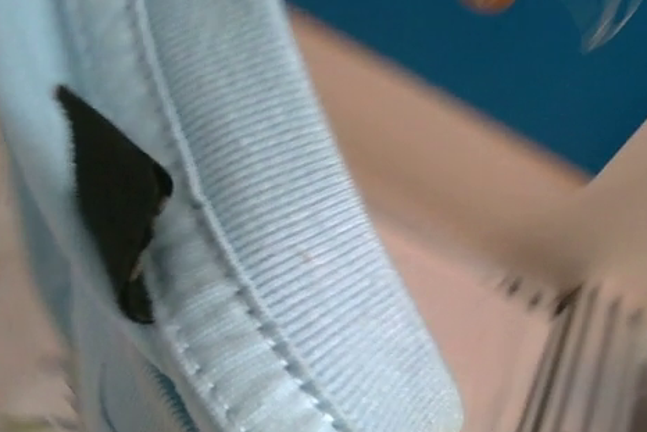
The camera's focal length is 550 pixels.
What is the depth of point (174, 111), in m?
0.06
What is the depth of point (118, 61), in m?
0.07
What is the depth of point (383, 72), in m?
0.58
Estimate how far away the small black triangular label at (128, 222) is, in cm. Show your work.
True span ≈ 2.3 cm
Opposite edges: (110, 122), (148, 324)
Apparent span = √((148 - 110)² + (324 - 122)²) = 206 px
Depth = focal length × true span / apparent span = 550 × 2.3 / 206 = 6.1 cm
